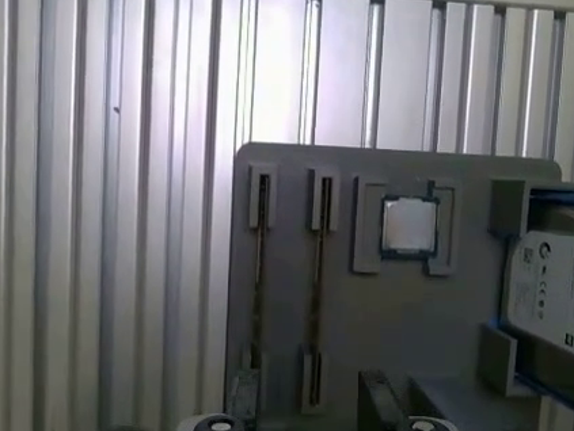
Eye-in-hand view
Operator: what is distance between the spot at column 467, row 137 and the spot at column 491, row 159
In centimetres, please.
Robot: Close to 2.0 centimetres.
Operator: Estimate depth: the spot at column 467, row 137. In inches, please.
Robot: Somewhere near 13.4 inches.
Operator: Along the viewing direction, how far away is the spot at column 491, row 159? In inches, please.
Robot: It's roughly 13.3 inches from the lens.
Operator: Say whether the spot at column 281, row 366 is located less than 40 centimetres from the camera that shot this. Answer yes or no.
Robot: yes
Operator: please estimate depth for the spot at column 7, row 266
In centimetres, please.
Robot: Roughly 32.0 centimetres from the viewpoint.
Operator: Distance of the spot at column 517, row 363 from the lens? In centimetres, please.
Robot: About 31.8 centimetres from the camera.
